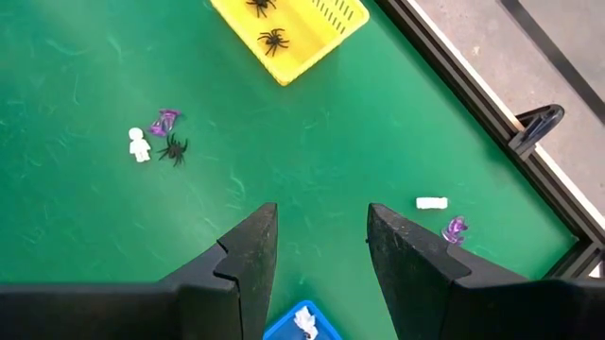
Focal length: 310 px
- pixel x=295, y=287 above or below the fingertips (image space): below
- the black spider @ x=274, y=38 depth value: 34 centimetres
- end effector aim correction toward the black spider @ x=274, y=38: left by 4 centimetres and up by 7 centimetres
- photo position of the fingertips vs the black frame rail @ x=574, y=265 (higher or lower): higher
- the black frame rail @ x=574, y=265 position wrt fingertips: right by 29 centimetres, down by 16 centimetres and forward by 18 centimetres
